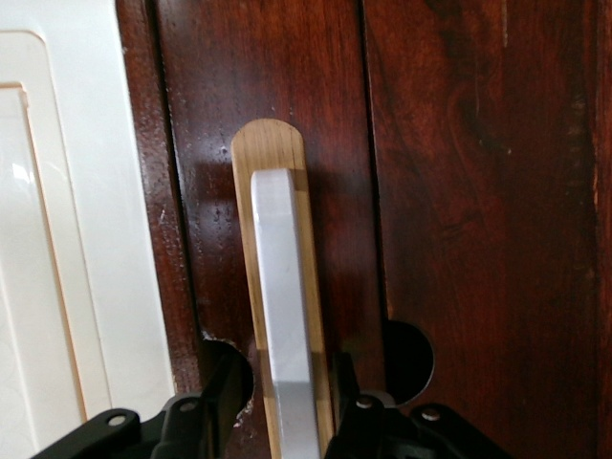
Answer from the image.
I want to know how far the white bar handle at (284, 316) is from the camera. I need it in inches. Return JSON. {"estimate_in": 5.0}
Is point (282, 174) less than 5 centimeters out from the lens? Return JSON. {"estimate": false}
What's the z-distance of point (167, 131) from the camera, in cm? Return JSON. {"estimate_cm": 14.8}
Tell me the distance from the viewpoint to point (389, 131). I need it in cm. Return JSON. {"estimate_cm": 15.2}
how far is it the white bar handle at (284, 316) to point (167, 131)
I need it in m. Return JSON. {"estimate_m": 0.087}
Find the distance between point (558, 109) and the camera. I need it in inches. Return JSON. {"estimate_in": 6.1}
